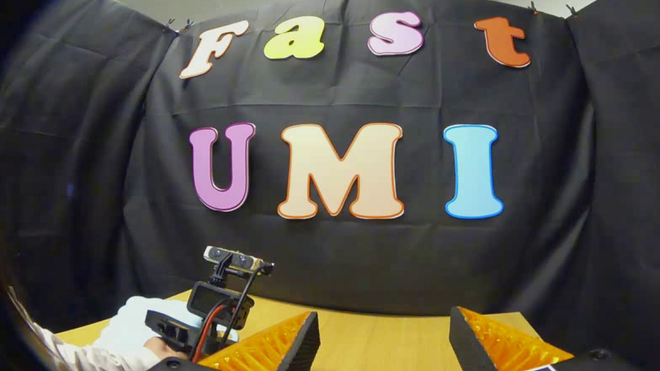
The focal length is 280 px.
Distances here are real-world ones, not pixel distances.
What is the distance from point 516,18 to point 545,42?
0.189 meters

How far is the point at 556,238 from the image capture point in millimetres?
590

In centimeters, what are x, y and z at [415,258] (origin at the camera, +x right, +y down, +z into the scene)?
(22.9, 22.8, 69.0)

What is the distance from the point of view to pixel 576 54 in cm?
61.4

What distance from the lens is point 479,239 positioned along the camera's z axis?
645 millimetres

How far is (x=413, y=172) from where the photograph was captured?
0.725 m

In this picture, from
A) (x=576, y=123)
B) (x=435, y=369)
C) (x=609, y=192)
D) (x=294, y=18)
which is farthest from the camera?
(x=294, y=18)

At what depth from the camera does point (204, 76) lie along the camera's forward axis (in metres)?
0.998

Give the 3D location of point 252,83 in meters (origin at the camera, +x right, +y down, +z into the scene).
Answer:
(-0.305, -0.424, 0.923)

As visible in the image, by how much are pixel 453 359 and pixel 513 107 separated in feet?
2.736

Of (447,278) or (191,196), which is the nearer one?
(447,278)

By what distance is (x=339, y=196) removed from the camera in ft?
2.469

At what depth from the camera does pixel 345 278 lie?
743 mm

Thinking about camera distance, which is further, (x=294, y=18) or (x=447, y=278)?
(x=294, y=18)

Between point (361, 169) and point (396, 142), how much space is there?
0.136 meters

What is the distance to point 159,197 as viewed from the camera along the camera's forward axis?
3.098 ft

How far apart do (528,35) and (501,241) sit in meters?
0.920

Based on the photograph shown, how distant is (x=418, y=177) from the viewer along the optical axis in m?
0.718

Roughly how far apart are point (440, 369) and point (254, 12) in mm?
1723

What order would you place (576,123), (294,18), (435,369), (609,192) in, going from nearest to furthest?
(435,369) < (609,192) < (576,123) < (294,18)

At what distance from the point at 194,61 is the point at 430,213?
126.2 cm

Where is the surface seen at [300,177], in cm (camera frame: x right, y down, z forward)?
(-8.8, -2.8, 78.7)

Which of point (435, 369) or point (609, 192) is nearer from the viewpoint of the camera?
point (435, 369)
